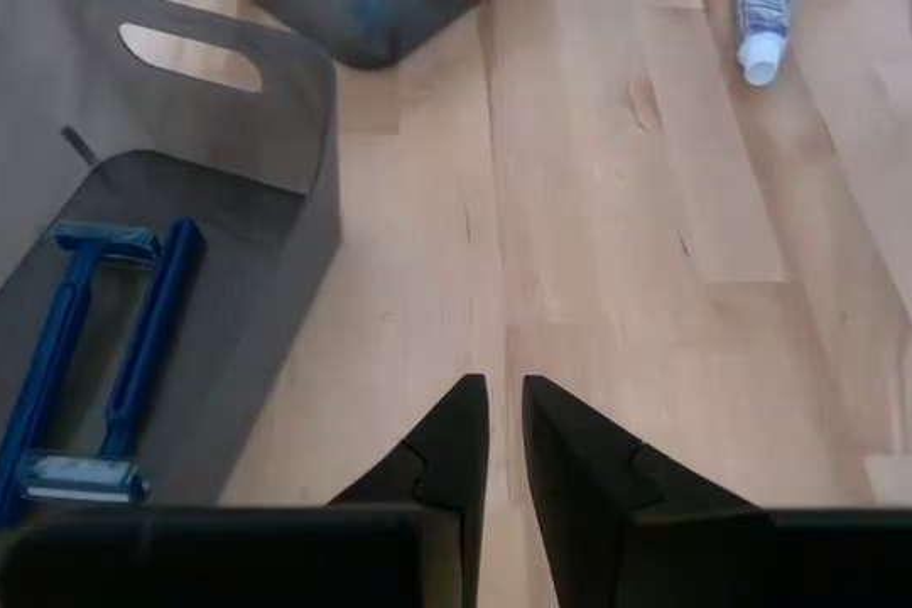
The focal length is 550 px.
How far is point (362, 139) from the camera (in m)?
0.270
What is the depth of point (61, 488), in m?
0.176
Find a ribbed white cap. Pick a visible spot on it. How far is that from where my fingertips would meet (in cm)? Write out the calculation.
Where the fingertips would meet: at (507, 404), depth: about 11.0 cm
Ribbed white cap: at (762, 51), depth: about 29.0 cm
Forward = object depth - fingertip depth = 29.0 - 11.0 = 18.0 cm
Right of the fingertips: about 15.4 cm
Down from the fingertips: about -15.7 cm
Total distance = sqrt(forward^2 + right^2 + down^2) = sqrt(18.0^2 + 15.4^2 + (-15.7)^2) = 28.4 cm
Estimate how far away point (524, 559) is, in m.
0.192
